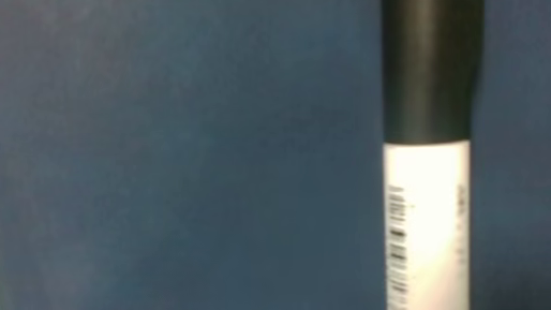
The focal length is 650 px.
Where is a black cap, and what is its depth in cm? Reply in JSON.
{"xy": [432, 12], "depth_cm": 11.4}
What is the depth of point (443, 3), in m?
0.114
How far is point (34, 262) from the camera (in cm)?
13.6
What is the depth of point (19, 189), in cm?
13.2
